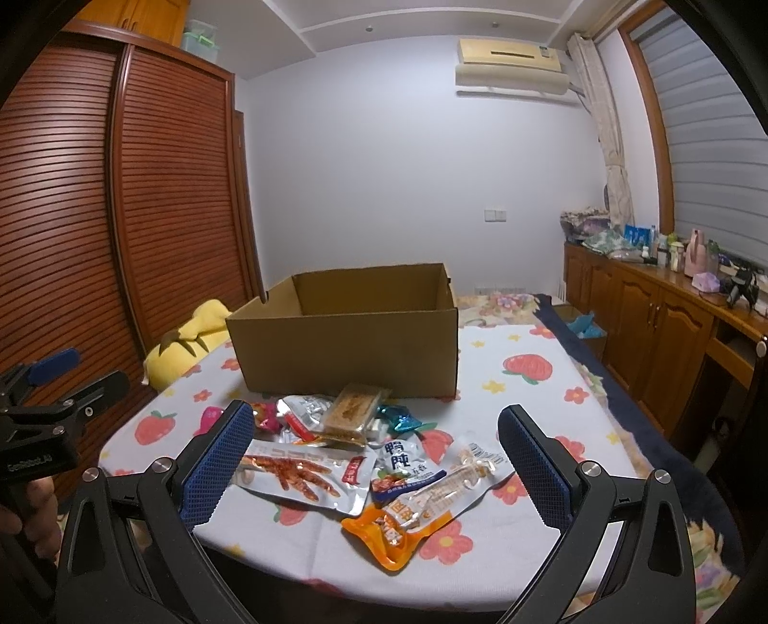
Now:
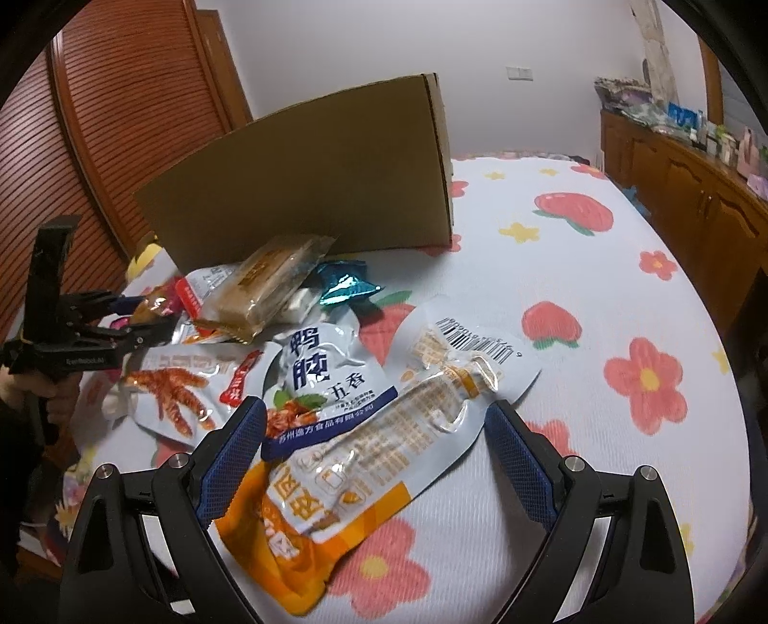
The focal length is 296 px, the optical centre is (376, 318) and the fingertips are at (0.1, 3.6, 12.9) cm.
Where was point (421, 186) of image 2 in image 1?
[444, 365]
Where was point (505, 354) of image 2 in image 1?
[499, 460]
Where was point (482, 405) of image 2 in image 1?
[486, 480]
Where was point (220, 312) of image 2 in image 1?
[332, 429]
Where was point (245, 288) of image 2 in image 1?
[348, 417]
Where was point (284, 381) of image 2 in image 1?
[384, 466]
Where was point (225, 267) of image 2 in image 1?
[314, 398]
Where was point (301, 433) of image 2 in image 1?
[400, 488]
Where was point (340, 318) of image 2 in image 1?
[408, 437]
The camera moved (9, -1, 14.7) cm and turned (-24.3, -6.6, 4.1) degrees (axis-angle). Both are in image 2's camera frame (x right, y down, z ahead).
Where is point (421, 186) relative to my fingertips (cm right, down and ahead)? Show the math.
Same point in image 1: (444, 365)
Lens distortion: small
Corrected for the turn = (444, 365) rotated by (24.3, 6.6, -4.1) degrees = (483, 230)
Disparity in x = 483 - 421 = 62 px
Pixels from centre = 483 - 376 = 107 px
Depth = (focal length × move right - pixels from centre × move ahead) / disparity = (296 × 9 - 107 × 14.7) / 62 = (2664 - 1572.9) / 62 = 1091.1 / 62 = 17.6 cm
Right of the camera ≈ 2.9 cm
Down from the camera ≈ -8.4 cm
Offset = (right, down, depth) - fingertips = (2.9, -8.4, 17.6) - (0.1, 3.6, 12.9) = (2.8, -12.0, 4.7) cm
If I closed now, would that point be between the fingertips? no
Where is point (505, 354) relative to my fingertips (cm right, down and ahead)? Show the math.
Same point in image 1: (499, 460)
Lens distortion: too large to triangulate
Depth ≈ 12.5 cm
Right of the camera ≈ 5.9 cm
Down from the camera ≈ 1.6 cm
Offset = (right, down, depth) - fingertips = (5.9, 1.6, 12.5) - (0.1, 3.6, 12.9) = (5.8, -2.0, -0.4) cm
If I closed now, would that point be between the fingertips? no
